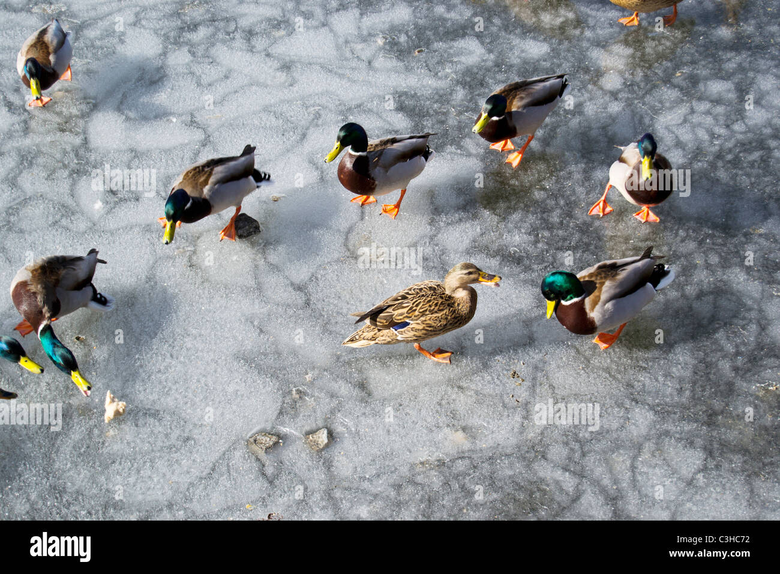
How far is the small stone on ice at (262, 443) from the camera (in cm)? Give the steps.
Edges: (253, 453), (277, 435)
Real span ≈ 17.0 cm
Span in the image = √((277 - 253)² + (453 - 435)²) = 30 px
Focal length ≈ 630 px
Distance = focal length × real span / span in the image = 630 × 17.0 / 30 = 357.0 cm
